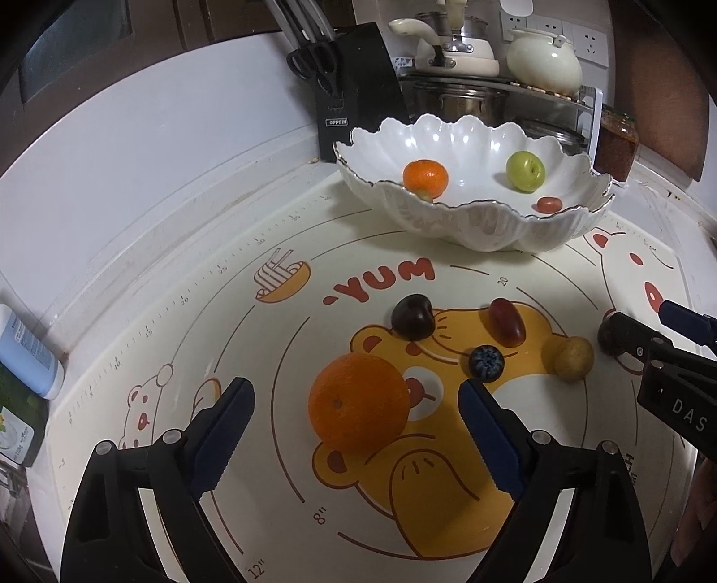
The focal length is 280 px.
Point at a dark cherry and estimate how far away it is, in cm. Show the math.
Location: (412, 316)
Opposite edges: (406, 296), (417, 341)
Size in the image = sqrt((417 - 406)^2 + (341 - 296)^2) = 46 px
Actual size: about 2.7 cm
Depth = focal length * actual size / size in the image = 280 * 2.7 / 46 = 16.4 cm
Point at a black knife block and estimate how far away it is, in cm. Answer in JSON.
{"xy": [353, 90], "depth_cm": 29.6}
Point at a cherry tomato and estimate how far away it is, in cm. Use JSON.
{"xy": [549, 204], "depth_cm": 21.7}
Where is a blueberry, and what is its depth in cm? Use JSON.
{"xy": [485, 362], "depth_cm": 13.6}
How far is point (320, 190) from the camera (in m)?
0.331
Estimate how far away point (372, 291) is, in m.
0.201
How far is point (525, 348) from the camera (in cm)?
14.9
